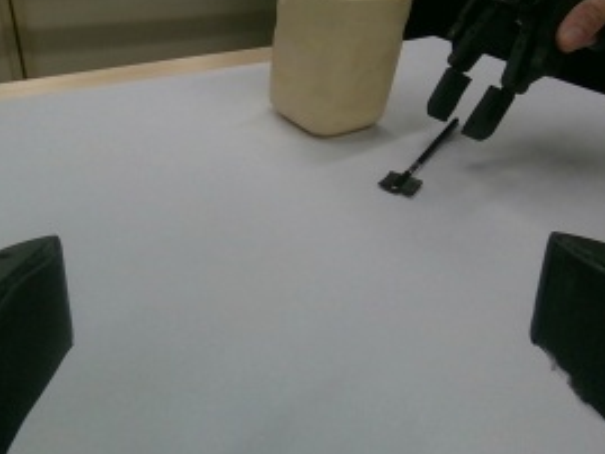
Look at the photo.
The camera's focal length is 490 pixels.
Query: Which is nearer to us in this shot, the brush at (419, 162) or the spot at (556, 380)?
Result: the spot at (556, 380)
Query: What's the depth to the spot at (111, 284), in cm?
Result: around 23.5 centimetres
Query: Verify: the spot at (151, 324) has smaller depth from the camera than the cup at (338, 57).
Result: yes
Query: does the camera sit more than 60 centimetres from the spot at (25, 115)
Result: no
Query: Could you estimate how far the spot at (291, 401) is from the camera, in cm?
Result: around 19.9 centimetres
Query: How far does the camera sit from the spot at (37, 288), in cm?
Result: around 7.3 centimetres
